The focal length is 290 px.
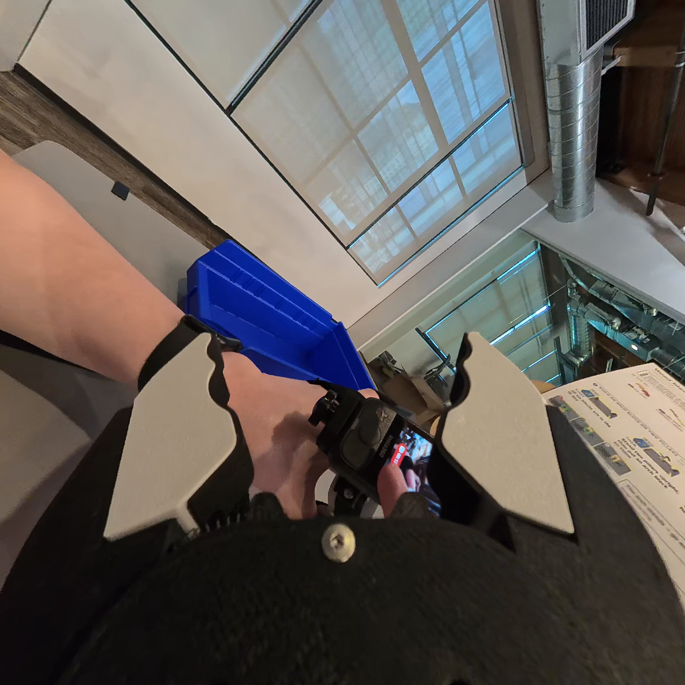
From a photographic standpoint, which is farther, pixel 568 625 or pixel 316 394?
pixel 316 394

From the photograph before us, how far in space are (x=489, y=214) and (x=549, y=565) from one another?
4.060m

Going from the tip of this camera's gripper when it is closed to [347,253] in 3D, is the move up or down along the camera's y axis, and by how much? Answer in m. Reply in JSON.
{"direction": "up", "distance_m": 0.987}

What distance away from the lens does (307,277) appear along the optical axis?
323.8cm

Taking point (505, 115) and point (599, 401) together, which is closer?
point (599, 401)

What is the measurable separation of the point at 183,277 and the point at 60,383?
255mm

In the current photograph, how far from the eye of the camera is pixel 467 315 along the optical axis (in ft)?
15.361

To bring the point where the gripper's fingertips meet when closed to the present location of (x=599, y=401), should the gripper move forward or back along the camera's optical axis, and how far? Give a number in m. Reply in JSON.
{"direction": "forward", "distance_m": 0.313}

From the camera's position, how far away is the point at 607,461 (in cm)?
40.2

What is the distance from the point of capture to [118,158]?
2039 mm

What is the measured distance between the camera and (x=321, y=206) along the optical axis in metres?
2.833

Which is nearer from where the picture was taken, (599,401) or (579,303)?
(599,401)

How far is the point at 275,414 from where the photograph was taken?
0.189 meters

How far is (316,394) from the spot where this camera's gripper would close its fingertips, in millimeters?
83

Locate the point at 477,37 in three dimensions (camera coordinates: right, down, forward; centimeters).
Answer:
(108.5, -245.0, 230.9)

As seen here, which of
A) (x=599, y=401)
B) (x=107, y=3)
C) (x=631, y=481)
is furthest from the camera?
(x=107, y=3)

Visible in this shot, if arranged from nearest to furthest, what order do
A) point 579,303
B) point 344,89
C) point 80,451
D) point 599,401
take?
1. point 80,451
2. point 599,401
3. point 344,89
4. point 579,303

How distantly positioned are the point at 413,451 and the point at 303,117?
9.457ft

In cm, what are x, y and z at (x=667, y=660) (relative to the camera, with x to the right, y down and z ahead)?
(4.6, 4.5, 4.1)

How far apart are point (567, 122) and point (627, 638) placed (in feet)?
10.678

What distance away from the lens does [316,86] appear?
2.214 m

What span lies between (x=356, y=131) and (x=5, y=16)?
6.845 ft

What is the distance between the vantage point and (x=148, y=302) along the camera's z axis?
0.189 metres

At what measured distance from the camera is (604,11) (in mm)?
1635

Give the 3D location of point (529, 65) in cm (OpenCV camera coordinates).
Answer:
(161.5, -238.4, 247.6)

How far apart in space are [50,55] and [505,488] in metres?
2.960

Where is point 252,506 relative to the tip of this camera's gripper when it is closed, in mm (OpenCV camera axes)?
(-17, 40, -86)
